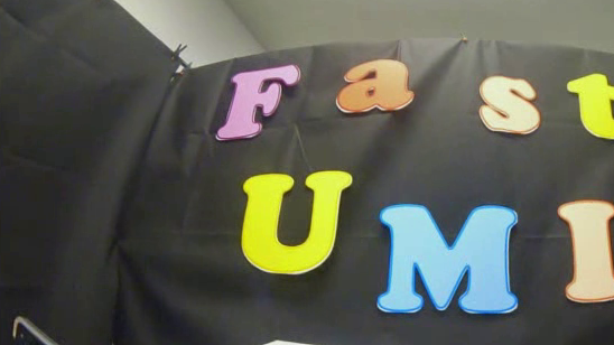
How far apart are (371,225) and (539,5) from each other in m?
2.067

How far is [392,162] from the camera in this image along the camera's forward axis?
0.934 meters

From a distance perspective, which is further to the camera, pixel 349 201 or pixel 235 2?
pixel 235 2

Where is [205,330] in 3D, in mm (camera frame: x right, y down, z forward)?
(-315, 472, 902)

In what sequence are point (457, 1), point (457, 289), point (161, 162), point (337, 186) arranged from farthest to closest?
point (457, 1), point (161, 162), point (337, 186), point (457, 289)

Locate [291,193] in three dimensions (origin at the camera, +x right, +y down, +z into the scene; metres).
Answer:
(-0.042, 0.063, 0.987)

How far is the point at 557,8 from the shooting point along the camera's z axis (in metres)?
1.675

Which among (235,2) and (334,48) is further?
(235,2)

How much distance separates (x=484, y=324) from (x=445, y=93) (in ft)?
2.422

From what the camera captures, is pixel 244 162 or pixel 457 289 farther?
pixel 244 162

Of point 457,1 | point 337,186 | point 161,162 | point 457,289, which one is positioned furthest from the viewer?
point 457,1

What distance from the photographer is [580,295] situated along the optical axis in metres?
0.611

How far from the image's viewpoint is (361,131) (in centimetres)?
100.9

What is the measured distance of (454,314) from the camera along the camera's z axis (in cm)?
71.2

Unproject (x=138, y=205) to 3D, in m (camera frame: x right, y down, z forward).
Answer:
(-0.601, 0.091, 1.173)

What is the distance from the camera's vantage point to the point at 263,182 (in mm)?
1032

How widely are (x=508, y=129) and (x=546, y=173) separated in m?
0.177

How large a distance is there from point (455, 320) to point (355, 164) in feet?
1.731

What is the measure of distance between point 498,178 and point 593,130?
1.175ft

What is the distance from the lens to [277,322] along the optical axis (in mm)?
847

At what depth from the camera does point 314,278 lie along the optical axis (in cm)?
86.4

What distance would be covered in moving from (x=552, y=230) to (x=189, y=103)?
4.185 feet

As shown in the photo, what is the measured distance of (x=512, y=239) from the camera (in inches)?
29.20
